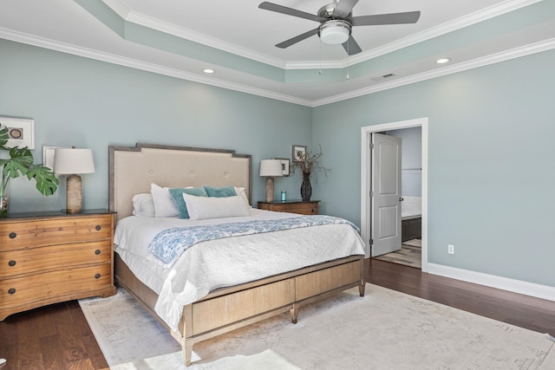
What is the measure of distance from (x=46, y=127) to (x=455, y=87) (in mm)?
4771

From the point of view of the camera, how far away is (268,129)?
529 cm

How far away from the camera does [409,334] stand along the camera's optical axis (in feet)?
8.30

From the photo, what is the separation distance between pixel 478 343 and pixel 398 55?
10.5 feet

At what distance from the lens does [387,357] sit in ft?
7.22

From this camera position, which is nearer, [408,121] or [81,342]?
[81,342]

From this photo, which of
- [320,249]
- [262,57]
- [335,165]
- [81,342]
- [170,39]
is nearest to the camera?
[81,342]

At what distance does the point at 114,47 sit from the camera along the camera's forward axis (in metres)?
3.47

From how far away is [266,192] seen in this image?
5078 millimetres

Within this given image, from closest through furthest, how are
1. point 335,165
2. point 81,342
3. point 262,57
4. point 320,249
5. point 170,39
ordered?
point 81,342 < point 320,249 < point 170,39 < point 262,57 < point 335,165

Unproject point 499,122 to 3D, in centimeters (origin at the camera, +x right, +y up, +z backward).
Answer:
(254, 72, -364)

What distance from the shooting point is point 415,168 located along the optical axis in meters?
7.16

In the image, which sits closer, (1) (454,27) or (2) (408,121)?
(1) (454,27)

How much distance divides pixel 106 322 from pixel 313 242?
1917 millimetres

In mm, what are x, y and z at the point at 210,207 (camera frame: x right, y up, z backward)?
(-726, -244, -3426)

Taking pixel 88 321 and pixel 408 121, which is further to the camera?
pixel 408 121

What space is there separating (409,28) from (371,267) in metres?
3.10

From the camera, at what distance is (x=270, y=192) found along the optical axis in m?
5.07

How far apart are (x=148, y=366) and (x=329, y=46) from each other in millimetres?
3841

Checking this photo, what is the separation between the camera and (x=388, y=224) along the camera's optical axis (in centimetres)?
538

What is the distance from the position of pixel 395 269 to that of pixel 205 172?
9.80 feet

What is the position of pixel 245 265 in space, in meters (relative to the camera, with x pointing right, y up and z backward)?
(-0.24, -0.61, -2.42)

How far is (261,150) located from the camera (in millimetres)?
5211
